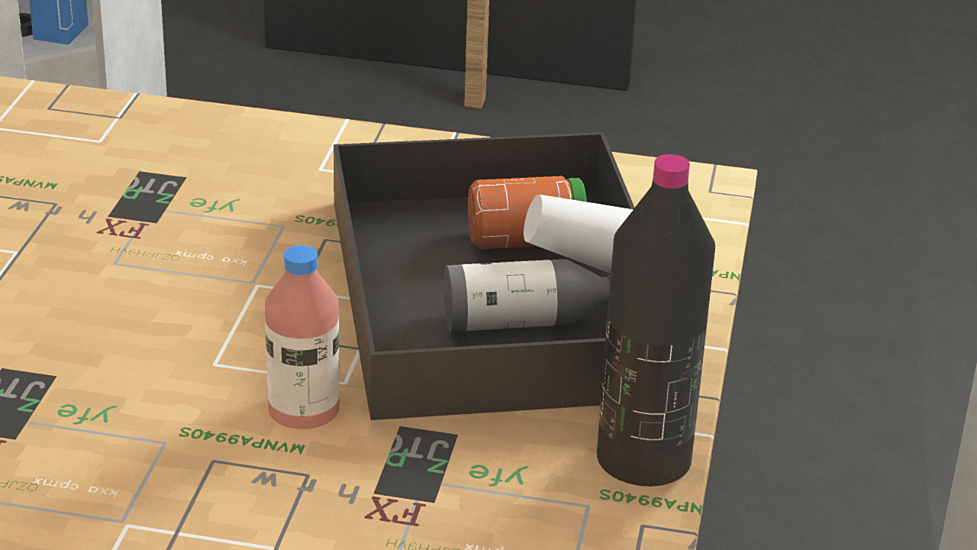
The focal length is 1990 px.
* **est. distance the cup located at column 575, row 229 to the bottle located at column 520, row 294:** 0.3 ft.
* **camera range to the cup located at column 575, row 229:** 6.5 ft.
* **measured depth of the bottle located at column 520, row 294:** 6.4 ft.
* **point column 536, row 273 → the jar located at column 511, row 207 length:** 0.4 ft.
